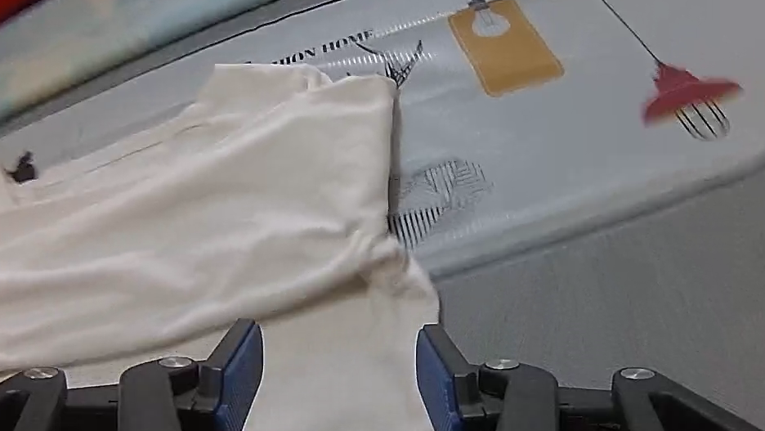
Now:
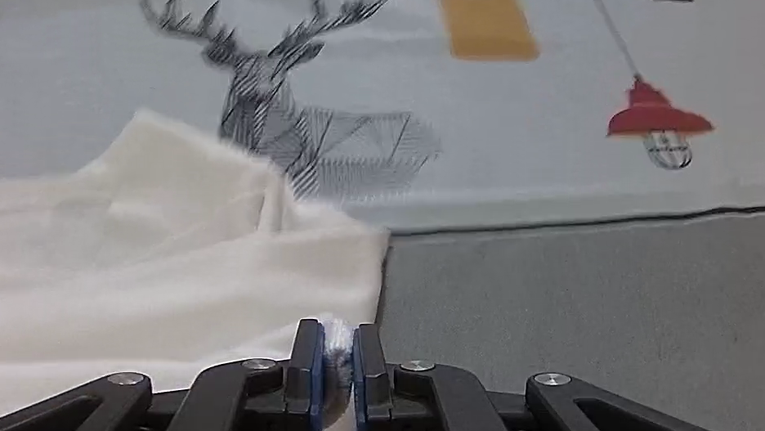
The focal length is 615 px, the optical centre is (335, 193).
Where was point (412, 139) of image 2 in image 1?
[465, 179]
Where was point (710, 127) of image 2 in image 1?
[739, 89]
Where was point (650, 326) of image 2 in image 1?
[724, 287]
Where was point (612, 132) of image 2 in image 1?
[648, 121]
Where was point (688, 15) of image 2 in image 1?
out of view
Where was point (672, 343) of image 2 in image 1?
[749, 297]
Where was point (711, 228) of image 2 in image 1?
[763, 180]
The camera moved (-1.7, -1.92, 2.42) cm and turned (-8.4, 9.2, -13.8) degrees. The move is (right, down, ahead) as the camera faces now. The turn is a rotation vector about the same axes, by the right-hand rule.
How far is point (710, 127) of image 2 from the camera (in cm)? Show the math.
In image 1: (739, 89)
Lens distortion: too large to triangulate
Depth by eye ≈ 34.4 cm
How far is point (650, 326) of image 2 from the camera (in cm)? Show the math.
In image 1: (724, 287)
Lens distortion: too large to triangulate
Depth by eye ≈ 27.1 cm
